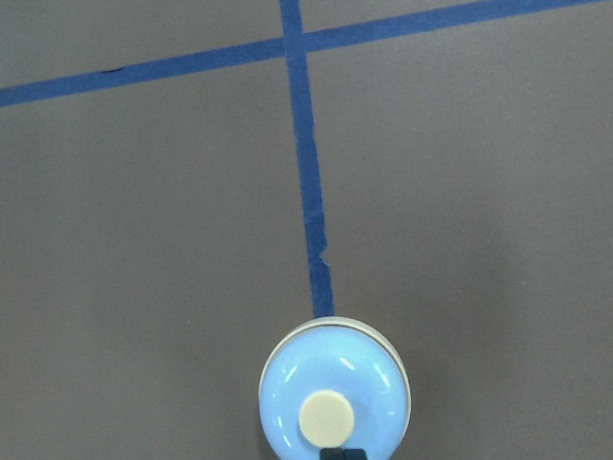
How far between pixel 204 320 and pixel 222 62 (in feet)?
0.42

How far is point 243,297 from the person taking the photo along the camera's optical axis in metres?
0.22

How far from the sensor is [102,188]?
9.19 inches

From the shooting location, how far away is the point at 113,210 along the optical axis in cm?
23.2

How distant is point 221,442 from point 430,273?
0.12 metres

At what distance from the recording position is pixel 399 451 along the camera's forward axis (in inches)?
8.05

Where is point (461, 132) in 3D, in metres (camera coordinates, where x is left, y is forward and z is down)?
(-0.071, 0.209, -0.044)

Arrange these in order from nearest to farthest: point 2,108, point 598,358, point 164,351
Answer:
point 598,358 → point 164,351 → point 2,108

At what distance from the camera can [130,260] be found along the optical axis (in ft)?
0.75

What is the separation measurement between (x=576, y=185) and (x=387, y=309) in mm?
99

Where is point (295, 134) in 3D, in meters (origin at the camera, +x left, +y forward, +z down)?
(0.006, 0.220, -0.046)

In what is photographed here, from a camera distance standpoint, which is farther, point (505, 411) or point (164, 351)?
point (164, 351)

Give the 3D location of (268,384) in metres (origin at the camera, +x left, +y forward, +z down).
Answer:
(0.015, 0.180, 0.061)

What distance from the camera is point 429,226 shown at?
8.23 inches

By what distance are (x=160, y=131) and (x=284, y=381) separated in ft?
0.45

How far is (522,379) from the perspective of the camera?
0.20 m

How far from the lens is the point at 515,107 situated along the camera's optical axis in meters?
0.21

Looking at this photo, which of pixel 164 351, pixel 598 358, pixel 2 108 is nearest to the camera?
pixel 598 358

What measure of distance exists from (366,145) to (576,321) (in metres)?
0.12

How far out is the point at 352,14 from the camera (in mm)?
220

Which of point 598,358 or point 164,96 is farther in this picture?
point 164,96

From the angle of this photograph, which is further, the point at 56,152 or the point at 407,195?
the point at 56,152

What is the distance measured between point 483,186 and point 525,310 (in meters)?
0.06
